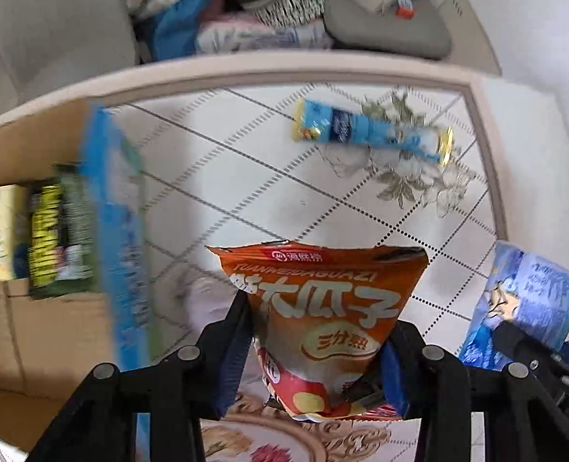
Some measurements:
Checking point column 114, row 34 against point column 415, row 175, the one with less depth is point column 415, row 175.
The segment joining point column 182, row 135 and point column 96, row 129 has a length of 117 millimetres.
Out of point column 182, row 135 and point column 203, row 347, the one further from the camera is point column 182, row 135.
